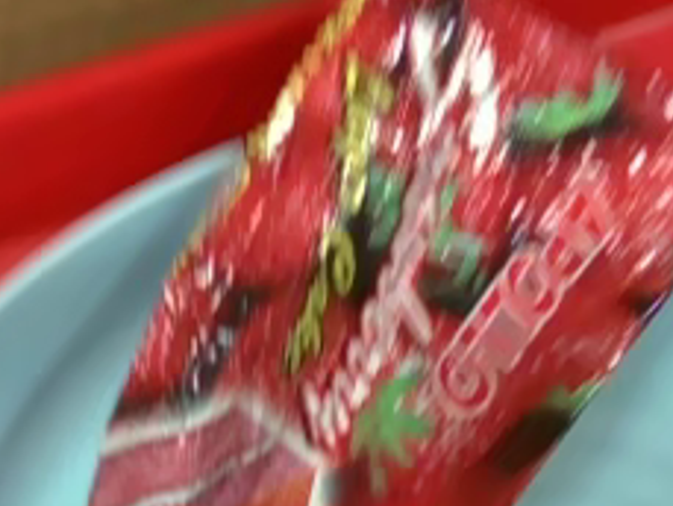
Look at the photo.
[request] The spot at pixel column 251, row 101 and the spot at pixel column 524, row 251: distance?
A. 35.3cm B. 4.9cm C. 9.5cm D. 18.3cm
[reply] B.
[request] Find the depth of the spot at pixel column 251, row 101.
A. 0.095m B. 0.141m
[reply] B.
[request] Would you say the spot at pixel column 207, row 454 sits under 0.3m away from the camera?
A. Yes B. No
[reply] A.
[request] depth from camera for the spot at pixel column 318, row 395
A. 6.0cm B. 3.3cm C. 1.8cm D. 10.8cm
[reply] D.
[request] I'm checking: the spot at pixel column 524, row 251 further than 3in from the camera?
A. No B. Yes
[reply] B.
